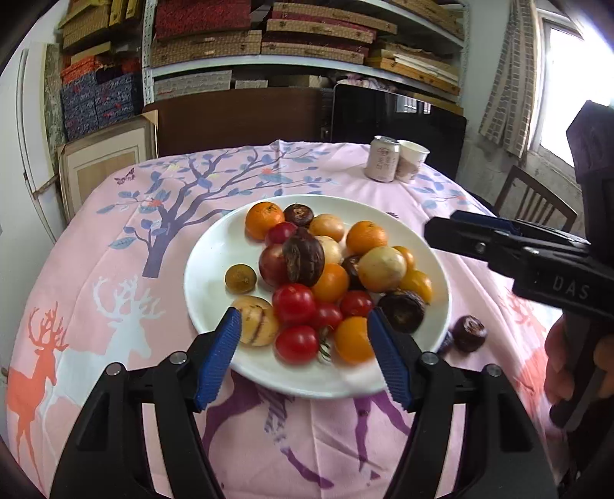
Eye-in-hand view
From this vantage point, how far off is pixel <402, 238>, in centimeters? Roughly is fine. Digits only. 27
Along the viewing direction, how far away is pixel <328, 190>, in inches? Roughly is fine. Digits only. 16
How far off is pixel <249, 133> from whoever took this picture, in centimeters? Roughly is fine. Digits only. 101
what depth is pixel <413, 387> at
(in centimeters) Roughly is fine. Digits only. 6
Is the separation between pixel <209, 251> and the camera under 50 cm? yes
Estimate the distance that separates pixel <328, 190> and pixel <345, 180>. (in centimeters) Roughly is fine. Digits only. 6
